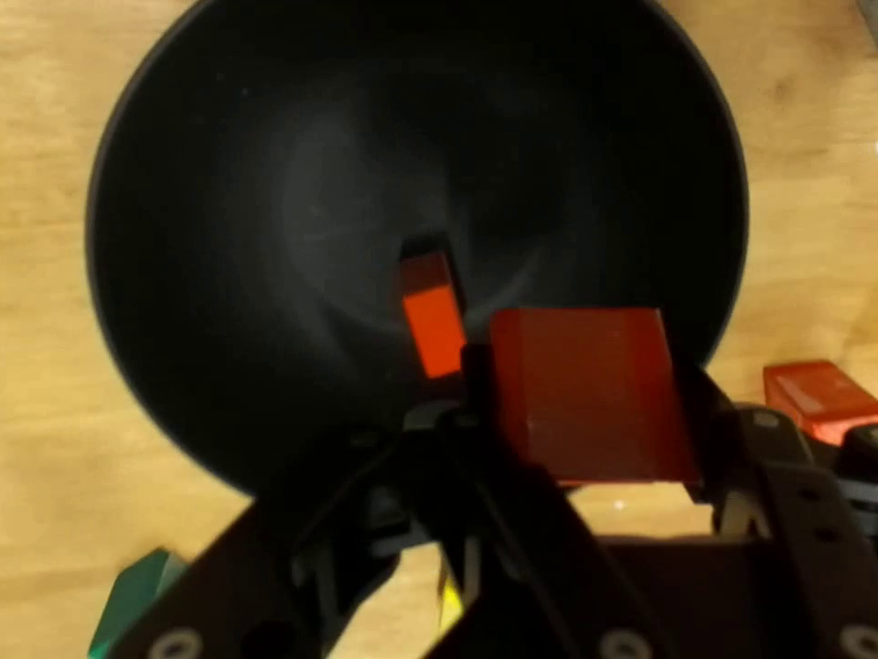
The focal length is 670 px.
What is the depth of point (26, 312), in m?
0.234
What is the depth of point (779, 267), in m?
0.266
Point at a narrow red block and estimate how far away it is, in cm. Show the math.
Pixel: (434, 331)
Edge pixels: (418, 258), (447, 377)
Apparent span = √((447 - 418)² + (377 - 258)²) = 122 px
Physical span ≈ 4.2 cm
Distance from the camera = focal length · physical span / apparent span = 670 · 4.2 / 122 = 23.1 cm
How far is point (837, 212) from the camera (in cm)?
25.7
